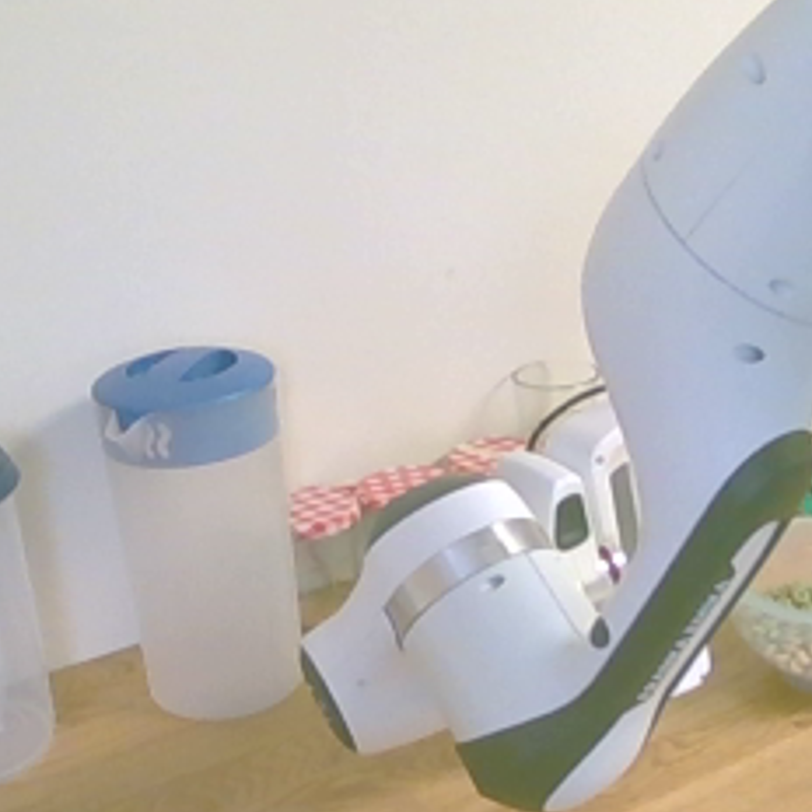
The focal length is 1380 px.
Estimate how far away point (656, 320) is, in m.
0.521
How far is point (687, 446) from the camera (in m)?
0.542
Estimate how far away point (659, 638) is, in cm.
59.4
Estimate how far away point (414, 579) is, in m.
0.694
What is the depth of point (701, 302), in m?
0.507
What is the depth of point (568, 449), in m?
0.808
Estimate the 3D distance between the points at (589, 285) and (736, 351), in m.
0.066
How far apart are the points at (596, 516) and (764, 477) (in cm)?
25.6
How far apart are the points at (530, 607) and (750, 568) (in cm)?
12.4
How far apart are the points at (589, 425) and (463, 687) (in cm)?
21.0
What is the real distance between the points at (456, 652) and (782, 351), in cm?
23.7
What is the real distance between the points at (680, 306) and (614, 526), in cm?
32.5
